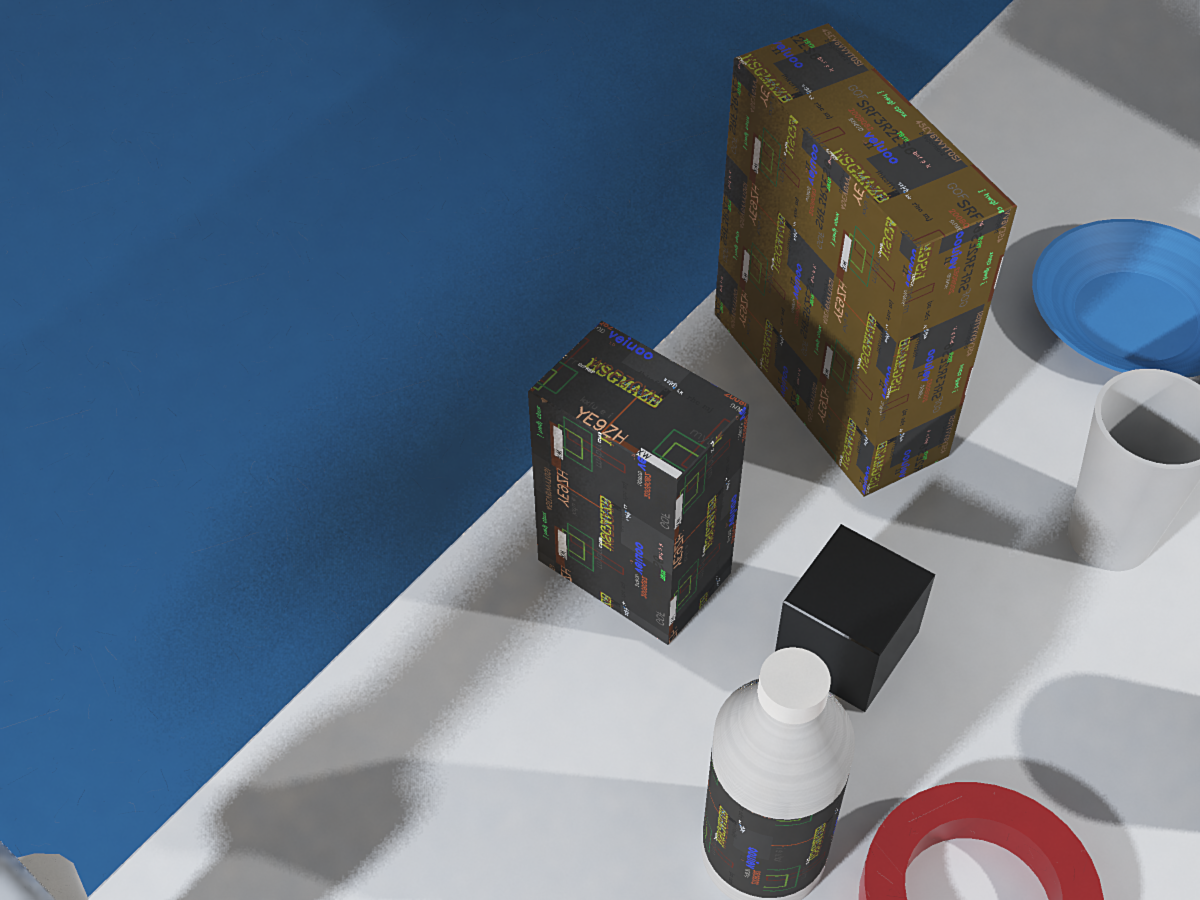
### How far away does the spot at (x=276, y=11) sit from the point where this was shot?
91.8 inches

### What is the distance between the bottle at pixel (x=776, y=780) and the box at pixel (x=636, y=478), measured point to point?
6.8 inches

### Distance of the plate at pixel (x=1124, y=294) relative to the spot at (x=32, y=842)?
44.2 inches

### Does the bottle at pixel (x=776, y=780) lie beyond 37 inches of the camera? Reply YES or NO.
NO

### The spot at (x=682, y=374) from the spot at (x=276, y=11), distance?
67.3 inches

